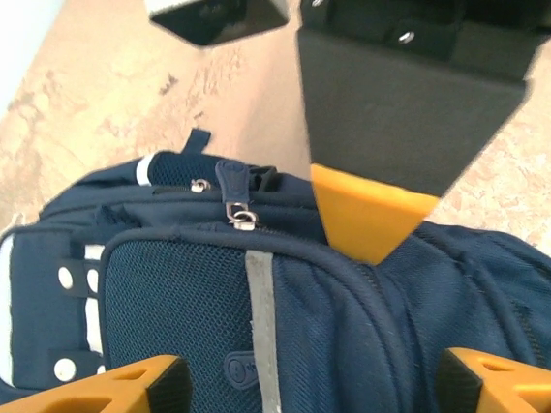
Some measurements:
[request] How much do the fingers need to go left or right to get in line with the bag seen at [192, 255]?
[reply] Estimate: 4 centimetres to the left.
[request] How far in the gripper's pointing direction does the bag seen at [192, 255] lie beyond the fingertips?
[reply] About 5 centimetres, forward only.
